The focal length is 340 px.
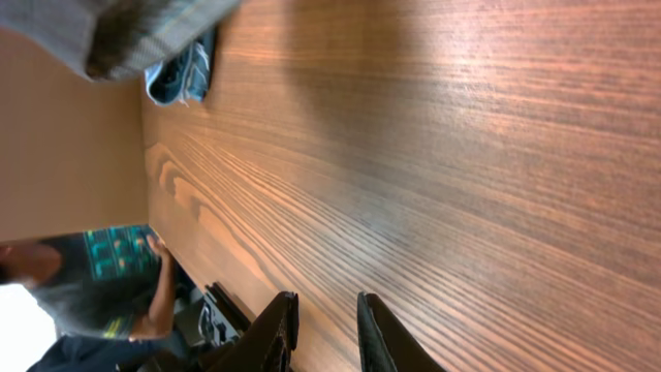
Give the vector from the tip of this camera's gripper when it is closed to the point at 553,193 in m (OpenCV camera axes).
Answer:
(0.122, -0.030, 0.085)

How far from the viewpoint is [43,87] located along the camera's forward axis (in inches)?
25.43

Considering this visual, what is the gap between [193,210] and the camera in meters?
0.583

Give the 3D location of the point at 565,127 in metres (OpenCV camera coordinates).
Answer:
(0.123, -0.030, 0.171)

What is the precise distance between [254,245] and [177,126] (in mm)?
296

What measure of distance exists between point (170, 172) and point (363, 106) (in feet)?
1.655

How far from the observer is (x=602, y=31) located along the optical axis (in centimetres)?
15.6

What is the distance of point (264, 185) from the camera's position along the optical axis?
39.5cm

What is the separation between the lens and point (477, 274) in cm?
21.6

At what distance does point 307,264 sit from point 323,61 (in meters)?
0.201

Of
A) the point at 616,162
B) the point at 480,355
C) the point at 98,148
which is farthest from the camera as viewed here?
the point at 98,148

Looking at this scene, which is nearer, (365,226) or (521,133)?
(521,133)

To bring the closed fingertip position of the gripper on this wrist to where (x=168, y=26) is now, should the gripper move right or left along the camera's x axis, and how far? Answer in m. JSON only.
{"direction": "left", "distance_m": 0.096}

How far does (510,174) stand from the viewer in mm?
194

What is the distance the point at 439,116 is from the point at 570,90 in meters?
0.073

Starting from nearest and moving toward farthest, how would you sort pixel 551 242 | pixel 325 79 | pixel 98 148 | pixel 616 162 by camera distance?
pixel 616 162 → pixel 551 242 → pixel 325 79 → pixel 98 148

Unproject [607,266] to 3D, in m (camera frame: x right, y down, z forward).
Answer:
(0.140, 0.040, 0.165)

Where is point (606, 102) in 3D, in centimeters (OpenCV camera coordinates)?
(13.3, -3.9, 15.8)

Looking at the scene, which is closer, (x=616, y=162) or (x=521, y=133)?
(x=616, y=162)

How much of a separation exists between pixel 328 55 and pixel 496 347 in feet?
0.834

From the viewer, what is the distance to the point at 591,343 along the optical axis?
17.5 cm

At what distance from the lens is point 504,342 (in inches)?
8.21

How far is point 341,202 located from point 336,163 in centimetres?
3.5

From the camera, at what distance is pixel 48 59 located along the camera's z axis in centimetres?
63.8

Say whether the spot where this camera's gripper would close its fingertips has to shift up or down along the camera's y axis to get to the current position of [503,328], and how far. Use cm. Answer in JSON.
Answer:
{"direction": "down", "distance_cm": 5.5}

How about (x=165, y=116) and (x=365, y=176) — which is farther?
(x=165, y=116)

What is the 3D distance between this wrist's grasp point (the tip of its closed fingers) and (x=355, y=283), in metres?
0.216
